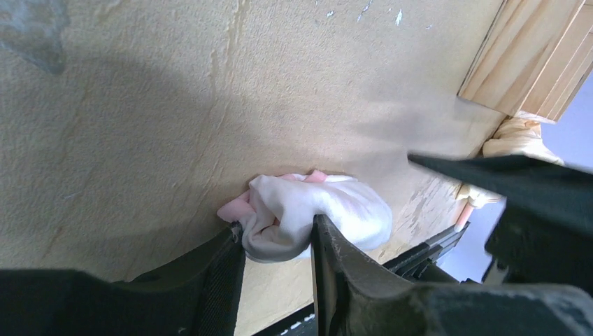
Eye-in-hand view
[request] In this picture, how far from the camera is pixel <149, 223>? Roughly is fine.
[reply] approx. 11 centimetres
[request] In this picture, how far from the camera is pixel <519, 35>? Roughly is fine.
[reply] approx. 23 centimetres
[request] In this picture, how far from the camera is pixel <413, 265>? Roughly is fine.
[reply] approx. 47 centimetres
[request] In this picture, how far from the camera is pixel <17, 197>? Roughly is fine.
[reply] approx. 8 centimetres
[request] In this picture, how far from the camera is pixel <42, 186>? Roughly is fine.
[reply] approx. 8 centimetres
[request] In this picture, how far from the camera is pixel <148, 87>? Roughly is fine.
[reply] approx. 9 centimetres
